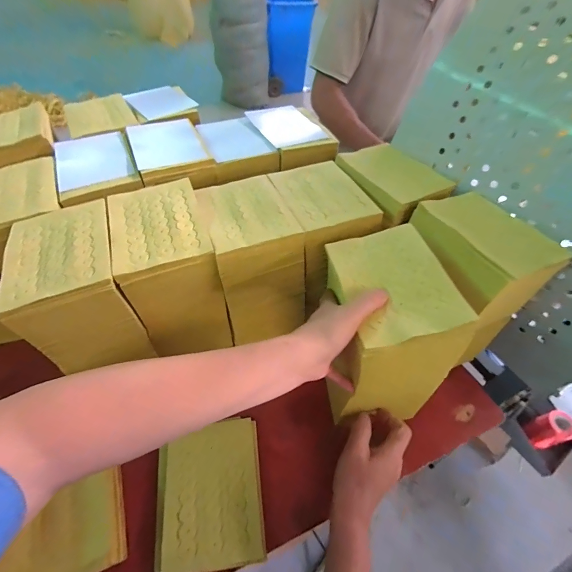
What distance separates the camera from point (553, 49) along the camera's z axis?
41.0 centimetres

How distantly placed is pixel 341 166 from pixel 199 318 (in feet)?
1.10

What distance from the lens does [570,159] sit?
0.41 m

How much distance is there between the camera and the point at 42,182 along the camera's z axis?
460mm

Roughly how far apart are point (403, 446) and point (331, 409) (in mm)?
123

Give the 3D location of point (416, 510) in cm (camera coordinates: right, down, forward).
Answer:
(48.0, 83.0, 117.9)

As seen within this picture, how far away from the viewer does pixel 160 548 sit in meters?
0.37

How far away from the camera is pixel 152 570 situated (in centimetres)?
36.7

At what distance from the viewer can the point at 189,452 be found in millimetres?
430

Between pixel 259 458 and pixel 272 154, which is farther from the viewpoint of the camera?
pixel 272 154

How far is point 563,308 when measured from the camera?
0.45 meters

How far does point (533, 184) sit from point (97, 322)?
1.973ft

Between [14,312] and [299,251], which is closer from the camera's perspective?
[14,312]

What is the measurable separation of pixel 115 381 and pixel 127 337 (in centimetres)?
21.3

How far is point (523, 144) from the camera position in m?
0.44

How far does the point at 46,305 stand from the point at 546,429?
1379mm

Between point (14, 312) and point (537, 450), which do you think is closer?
point (14, 312)

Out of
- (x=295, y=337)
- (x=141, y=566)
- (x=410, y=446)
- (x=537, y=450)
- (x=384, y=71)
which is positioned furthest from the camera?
(x=537, y=450)

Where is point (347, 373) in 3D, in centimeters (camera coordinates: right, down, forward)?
(7.9, 11.3, 41.4)

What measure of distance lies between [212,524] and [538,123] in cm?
66.2

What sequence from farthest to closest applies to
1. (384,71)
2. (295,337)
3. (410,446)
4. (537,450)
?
(537,450) → (384,71) → (410,446) → (295,337)

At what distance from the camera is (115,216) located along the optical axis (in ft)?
1.37

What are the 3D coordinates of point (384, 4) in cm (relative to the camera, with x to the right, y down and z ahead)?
(23.3, -66.9, 76.5)
